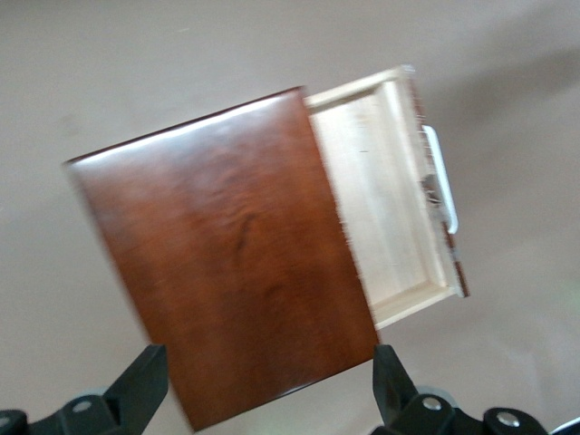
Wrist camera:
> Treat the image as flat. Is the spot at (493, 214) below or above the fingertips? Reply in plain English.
The spot at (493, 214) appears above the fingertips in the image.
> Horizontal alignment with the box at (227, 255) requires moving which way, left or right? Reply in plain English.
To center on the box at (227, 255), the arm must translate left.
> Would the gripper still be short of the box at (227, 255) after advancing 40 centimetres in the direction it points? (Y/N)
N
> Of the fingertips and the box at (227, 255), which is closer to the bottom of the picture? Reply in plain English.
The fingertips are nearer the bottom of the picture than the box at (227, 255).
